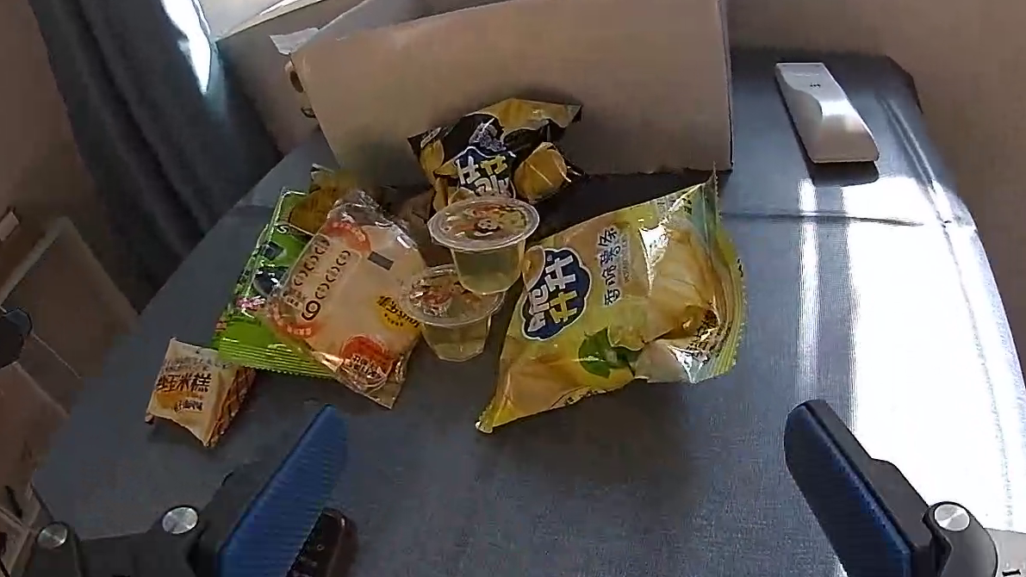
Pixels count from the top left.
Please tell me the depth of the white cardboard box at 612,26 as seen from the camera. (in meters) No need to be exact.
0.26 meters
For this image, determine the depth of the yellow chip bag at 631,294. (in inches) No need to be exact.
7 inches
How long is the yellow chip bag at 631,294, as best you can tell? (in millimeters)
98 millimeters
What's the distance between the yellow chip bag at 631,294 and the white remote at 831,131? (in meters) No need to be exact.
0.19 meters
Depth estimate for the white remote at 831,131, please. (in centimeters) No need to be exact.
29 centimeters
